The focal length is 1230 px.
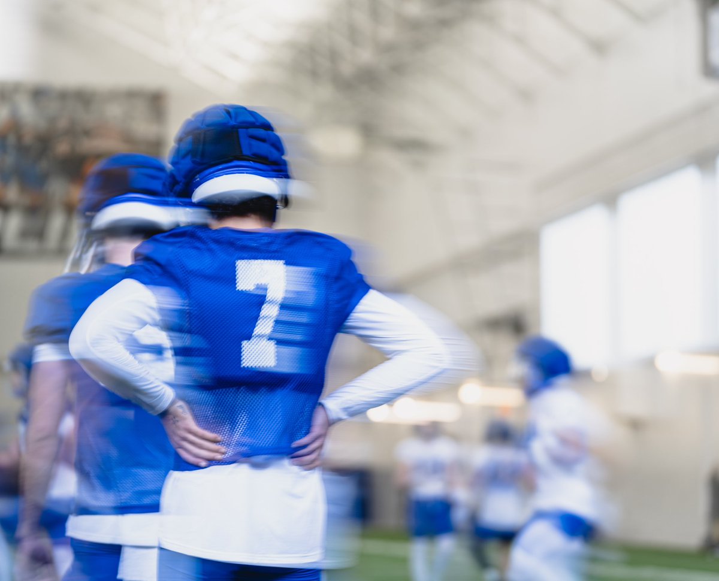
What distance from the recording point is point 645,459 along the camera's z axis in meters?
20.6

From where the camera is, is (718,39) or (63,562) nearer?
(63,562)

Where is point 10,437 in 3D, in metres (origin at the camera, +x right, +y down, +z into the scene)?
(-1.11, 0.47, 3.90)

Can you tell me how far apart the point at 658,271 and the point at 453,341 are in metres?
16.4

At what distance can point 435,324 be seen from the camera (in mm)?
2545

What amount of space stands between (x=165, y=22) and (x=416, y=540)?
18.9 metres

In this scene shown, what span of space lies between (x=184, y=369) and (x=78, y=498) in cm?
94

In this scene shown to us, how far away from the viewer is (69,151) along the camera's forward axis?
22.0 meters

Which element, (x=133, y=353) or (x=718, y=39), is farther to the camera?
(x=718, y=39)

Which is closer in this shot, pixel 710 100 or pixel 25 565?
pixel 25 565

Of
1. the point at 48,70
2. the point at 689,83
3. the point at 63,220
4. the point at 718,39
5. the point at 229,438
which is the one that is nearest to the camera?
the point at 229,438

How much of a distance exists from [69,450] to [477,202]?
2215cm

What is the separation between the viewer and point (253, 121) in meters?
2.48

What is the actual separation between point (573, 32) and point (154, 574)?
19037 mm

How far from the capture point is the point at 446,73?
25672mm

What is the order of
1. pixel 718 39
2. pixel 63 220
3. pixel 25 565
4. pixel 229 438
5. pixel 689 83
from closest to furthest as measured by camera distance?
pixel 229 438 → pixel 25 565 → pixel 718 39 → pixel 689 83 → pixel 63 220

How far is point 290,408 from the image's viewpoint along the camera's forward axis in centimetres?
230

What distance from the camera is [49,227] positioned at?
23.0 metres

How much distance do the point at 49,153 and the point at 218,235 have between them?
20.5 m

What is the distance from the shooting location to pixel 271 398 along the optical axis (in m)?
2.28

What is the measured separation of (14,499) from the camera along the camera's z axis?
13.5 ft

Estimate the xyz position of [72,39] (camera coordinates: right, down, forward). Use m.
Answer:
(-6.80, -5.95, 29.11)

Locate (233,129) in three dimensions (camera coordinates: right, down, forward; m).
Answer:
(-0.25, -0.32, 2.47)
